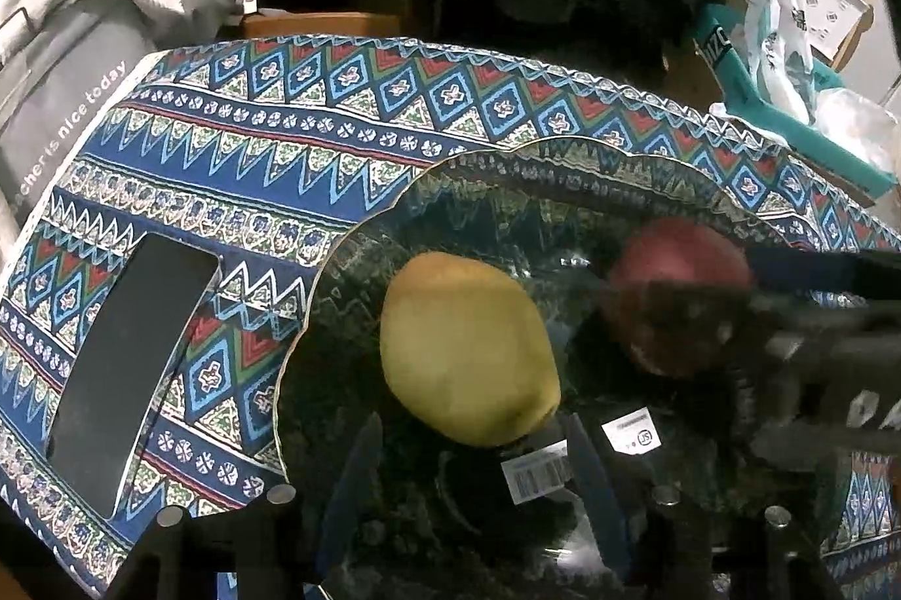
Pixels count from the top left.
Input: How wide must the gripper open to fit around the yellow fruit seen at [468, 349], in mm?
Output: 60 millimetres
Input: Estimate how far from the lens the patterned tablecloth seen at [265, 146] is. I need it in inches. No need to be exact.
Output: 9 inches
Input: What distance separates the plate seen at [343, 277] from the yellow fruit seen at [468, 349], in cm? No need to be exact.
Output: 6 centimetres
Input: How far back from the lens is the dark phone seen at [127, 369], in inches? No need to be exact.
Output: 6 inches
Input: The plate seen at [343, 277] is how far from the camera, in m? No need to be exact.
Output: 0.15 metres
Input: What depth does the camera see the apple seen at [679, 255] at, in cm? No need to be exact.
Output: 14 centimetres
